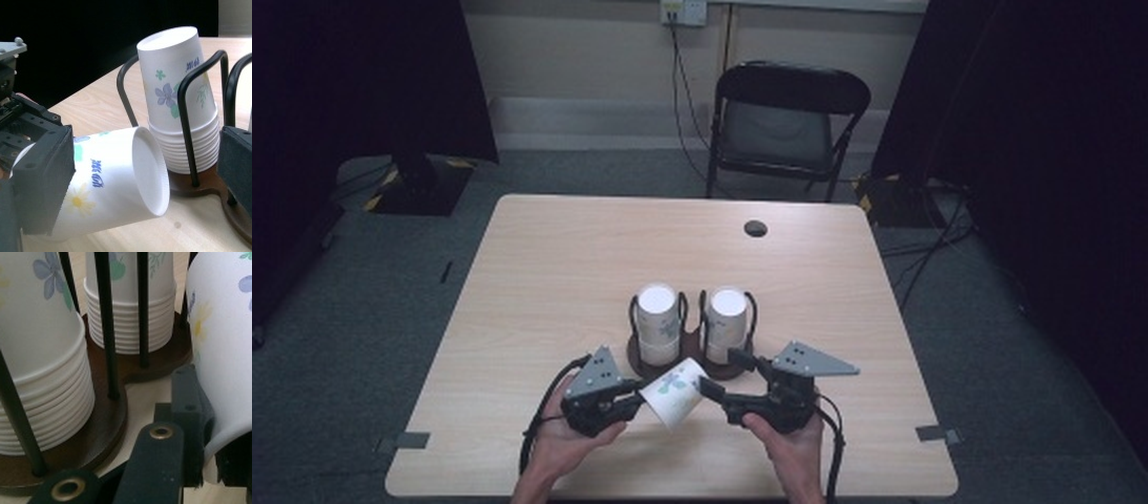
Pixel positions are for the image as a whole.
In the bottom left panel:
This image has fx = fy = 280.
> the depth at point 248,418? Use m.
About 0.064 m.
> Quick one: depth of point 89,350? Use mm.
About 236 mm.
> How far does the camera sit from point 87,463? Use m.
About 0.165 m.
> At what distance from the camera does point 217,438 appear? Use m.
About 0.069 m.
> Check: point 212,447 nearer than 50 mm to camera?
No.
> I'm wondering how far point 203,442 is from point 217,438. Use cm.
About 0.5 cm.
